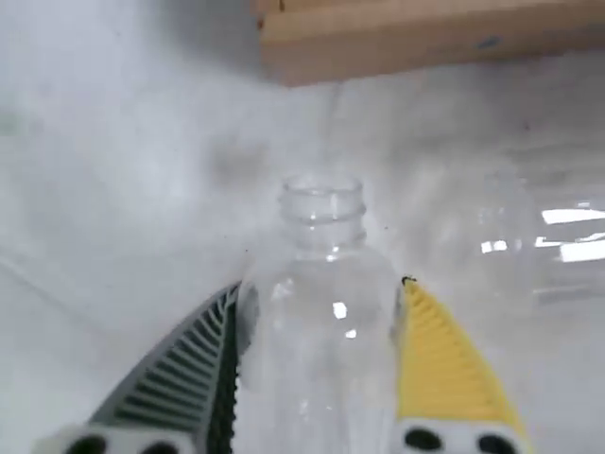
Operator: Which of pixel x=484, y=225 and the box at x=415, y=38 is the camera farther from?
Robot: Pixel x=484, y=225, it's more distant.
Operator: Find the depth of the table at x=112, y=189. In cm, please. Round it.
Robot: Maybe 14 centimeters.
Operator: What's the distance from my viewpoint to pixel x=91, y=354, in cm? Round it.
Robot: It's 15 centimeters away.
Operator: Can you measure the box at x=415, y=38 to the table at x=112, y=189, in cm? Round it.
Robot: Close to 11 centimeters.
Operator: Is it pixel x=493, y=41 or pixel x=520, y=292 that's closer to the camera?
Robot: Pixel x=493, y=41 sits closer.
